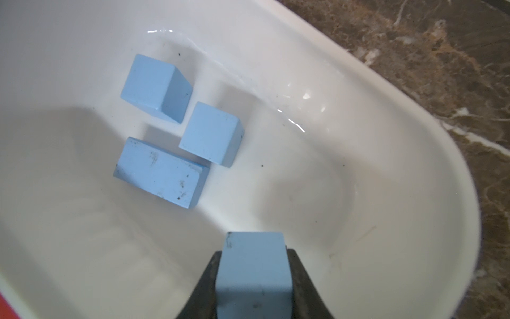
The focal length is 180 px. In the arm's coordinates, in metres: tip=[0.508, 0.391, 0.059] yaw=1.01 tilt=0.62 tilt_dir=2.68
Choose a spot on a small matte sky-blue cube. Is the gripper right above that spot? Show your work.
Small matte sky-blue cube: pixel (253, 270)
Spot straight below the gripper: (254, 260)
Offset right in the picture: about 0.001 m
Offset up in the picture: about 0.006 m (measured in the arm's xy plane; from this camera angle, the point appears below the landing spot)
Picture right, in the arm's axes = (cos(yaw), sin(yaw)) = (cos(1.01), sin(1.01)) = (0.532, 0.847)
Picture up, in the arm's axes = (-sin(yaw), cos(yaw)) = (-0.847, 0.532)
Move = offset right * picture right + offset up * picture up = 0.001 * (0.532, 0.847) + 0.006 * (-0.847, 0.532) = (-0.005, 0.004) m
New position = tip + move = (0.508, 0.391) + (-0.005, 0.004) = (0.503, 0.395) m
Distance to move = sqrt((-0.005)^2 + 0.004^2) = 0.006 m
Lined up (within 0.02 m)? 0.006 < 0.02, so yes
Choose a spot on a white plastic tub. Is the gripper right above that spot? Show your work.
White plastic tub: pixel (386, 132)
Spot straight below the gripper: (254, 260)
Offset right in the picture: about 0.062 m
Offset up in the picture: about 0.060 m
Picture right, in the arm's axes = (cos(yaw), sin(yaw)) = (cos(1.01), sin(1.01)) = (0.532, 0.847)
Picture up, in the arm's axes = (-sin(yaw), cos(yaw)) = (-0.847, 0.532)
Move = offset right * picture right + offset up * picture up = 0.062 * (0.532, 0.847) + 0.060 * (-0.847, 0.532) = (-0.018, 0.084) m
New position = tip + move = (0.508, 0.391) + (-0.018, 0.084) = (0.490, 0.475) m
Distance to move = sqrt((-0.018)^2 + 0.084^2) = 0.086 m
Lined up (within 0.02 m)? 0.086 >= 0.02, so no
